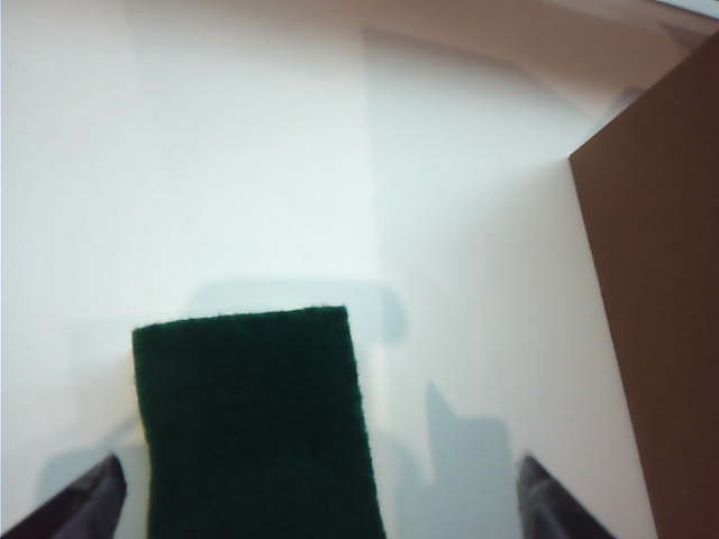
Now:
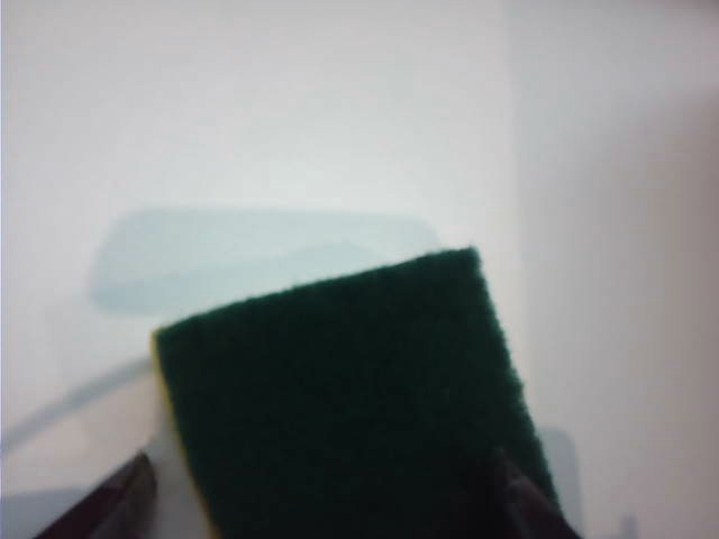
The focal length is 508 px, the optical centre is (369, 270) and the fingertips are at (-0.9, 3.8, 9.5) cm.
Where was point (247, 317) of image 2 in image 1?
[187, 329]
